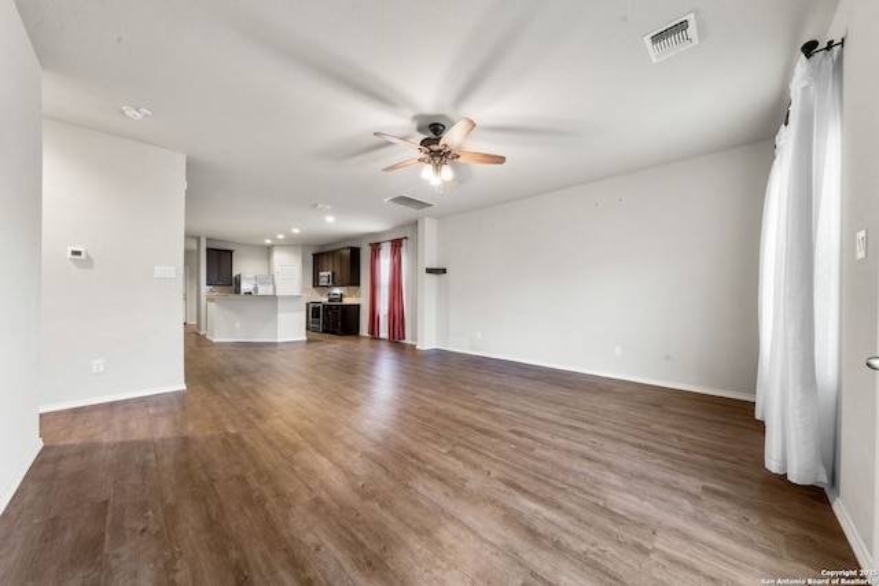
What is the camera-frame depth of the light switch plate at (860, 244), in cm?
139.3
